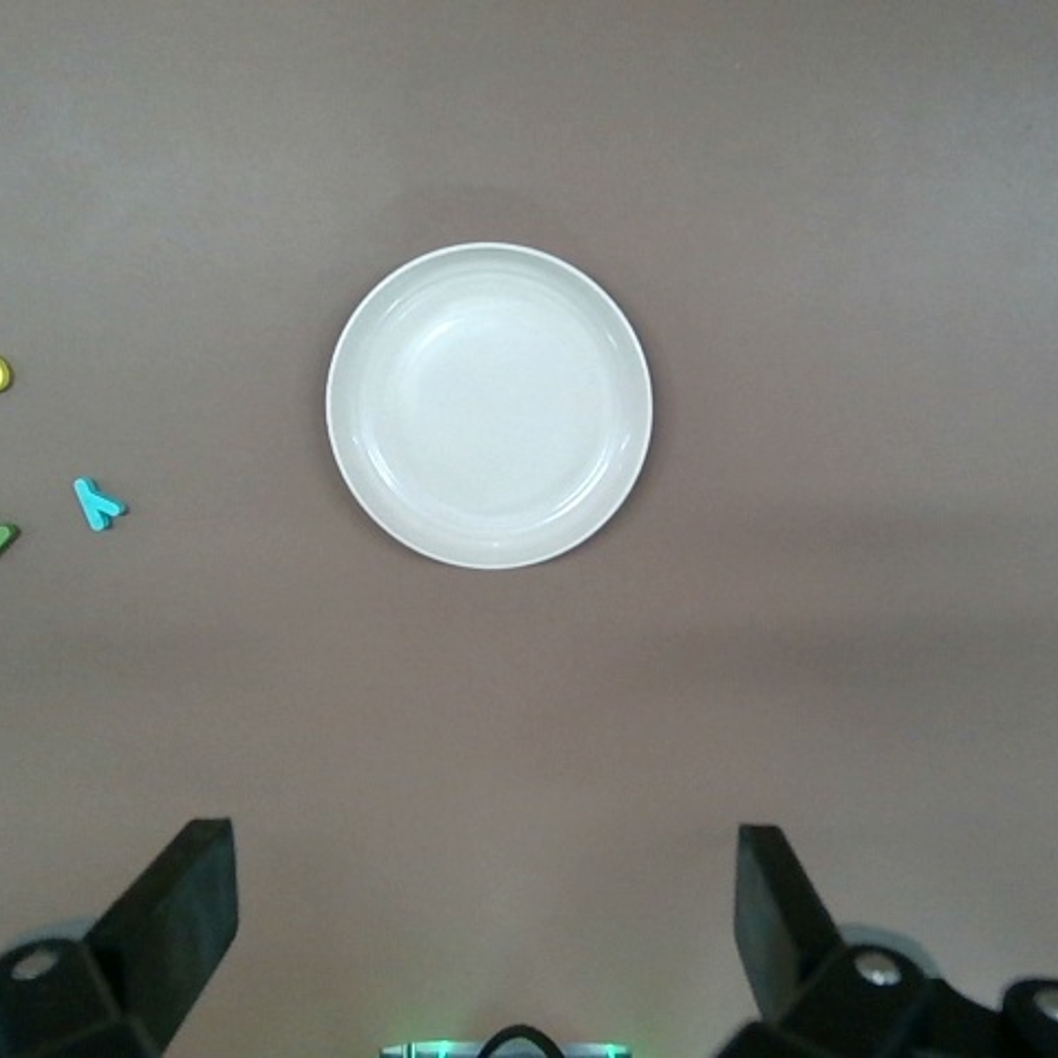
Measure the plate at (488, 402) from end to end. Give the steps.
Real span ≈ 19.8 cm
Opposite edges: (489, 243), (489, 567)
Span in pixels = 567 - 243 = 324 px
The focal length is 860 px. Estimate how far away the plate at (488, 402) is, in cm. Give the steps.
Depth = focal length * real span / span in pixels = 860 * 19.8 / 324 = 52.6 cm
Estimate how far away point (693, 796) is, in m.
0.611
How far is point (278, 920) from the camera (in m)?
0.632
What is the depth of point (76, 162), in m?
0.504
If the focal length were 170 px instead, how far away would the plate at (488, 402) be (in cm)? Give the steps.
Depth = focal length * real span / span in pixels = 170 * 19.8 / 324 = 10.4 cm
